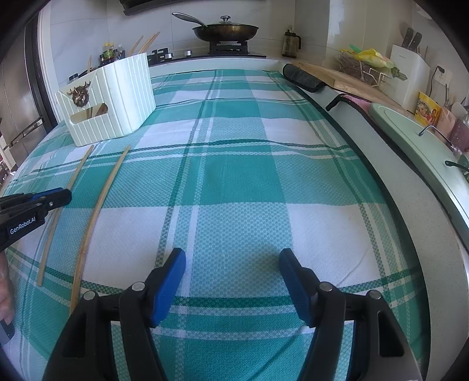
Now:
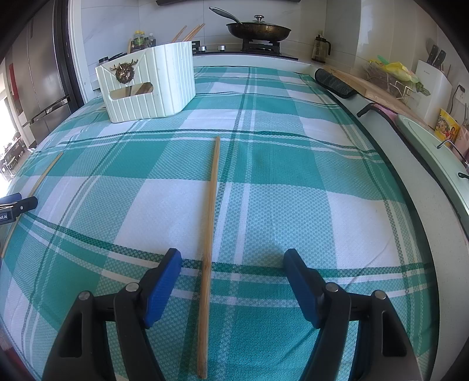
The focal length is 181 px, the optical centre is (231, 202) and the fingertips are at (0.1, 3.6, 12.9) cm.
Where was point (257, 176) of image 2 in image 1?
[207, 195]
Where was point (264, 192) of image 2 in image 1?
[214, 214]
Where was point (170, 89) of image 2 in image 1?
[125, 107]
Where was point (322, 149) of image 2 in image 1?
[284, 152]
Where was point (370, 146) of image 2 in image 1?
[343, 141]
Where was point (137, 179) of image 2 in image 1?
[93, 209]
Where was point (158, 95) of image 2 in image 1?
[114, 115]
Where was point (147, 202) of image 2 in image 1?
[102, 233]
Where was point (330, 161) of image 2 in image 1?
[294, 165]
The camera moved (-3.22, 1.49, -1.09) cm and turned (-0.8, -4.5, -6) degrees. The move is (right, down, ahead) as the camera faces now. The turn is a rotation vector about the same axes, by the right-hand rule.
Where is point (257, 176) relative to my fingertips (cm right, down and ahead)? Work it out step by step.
In image 1: (207, 195)
Lens distortion: small
With the camera's turn undone = (207, 195) rotated by (0.8, 4.5, 6) degrees = (222, 191)
Shift in x = 222 - 257 = -35 px
Pixels from centre = 222 - 231 = -9 px
Depth = (focal length · move right - pixels from centre · move ahead) / shift = (181 · (-3.22) - (-9) · (-1.09)) / (-35) = (-582.82 - 9.81) / (-35) = -592.63 / (-35) = 16.9 cm
Right of the camera = (x - centre x) · depth / focal length = (257 - 231) · 16.9 / 181 = 2.4 cm
Down from the camera = (y - centre y) · depth / focal length = (176 - 202) · 16.9 / 181 = -2.4 cm
Offset = (right, down, depth) - fingertips = (2.4, -2.4, 16.9) - (0.1, 3.6, 12.9) = (2.3, -6.0, 4.0) cm
Between the fingers? no
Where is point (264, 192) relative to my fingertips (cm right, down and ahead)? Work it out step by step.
In image 1: (214, 214)
Lens distortion: small
With the camera's turn undone = (214, 214) rotated by (0.8, 4.5, 6) degrees = (227, 210)
Shift in x = 227 - 264 = -37 px
Pixels from centre = 227 - 231 = -4 px
Depth = (focal length · move right - pixels from centre · move ahead) / shift = (181 · (-3.22) - (-4) · (-1.09)) / (-37) = (-582.82 - 4.36) / (-37) = -587.18 / (-37) = 15.9 cm
Right of the camera = (x - centre x) · depth / focal length = (264 - 231) · 15.9 / 181 = 2.9 cm
Down from the camera = (y - centre y) · depth / focal length = (192 - 202) · 15.9 / 181 = -0.9 cm
Offset = (right, down, depth) - fingertips = (2.9, -0.9, 15.9) - (0.1, 3.6, 12.9) = (2.8, -4.5, 3.0) cm
Between the fingers? no
